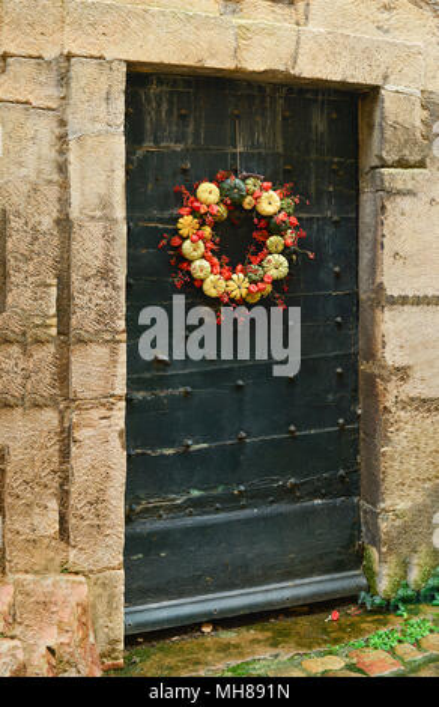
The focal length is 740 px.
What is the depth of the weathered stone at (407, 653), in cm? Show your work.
Endpoints: (398, 657), (424, 652)
Real span ~ 11.6 cm
Span in the image = sqrt((424 - 398)**2 + (657 - 652)**2) = 26 px
Depth = focal length * real span / span in the image = 740 * 11.6 / 26 = 330.2 cm
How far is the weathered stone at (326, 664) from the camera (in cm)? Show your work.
Endpoints: (302, 668), (344, 660)
Real span ~ 18.0 cm
Span in the image = sqrt((344 - 302)**2 + (668 - 660)**2) = 43 px
Depth = focal length * real span / span in the image = 740 * 18.0 / 43 = 309.8 cm
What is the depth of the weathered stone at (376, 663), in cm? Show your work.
Endpoints: (354, 663), (400, 663)
Real span ~ 19.7 cm
Span in the image = 400 - 354 = 46 px
Depth = focal length * real span / span in the image = 740 * 19.7 / 46 = 316.9 cm
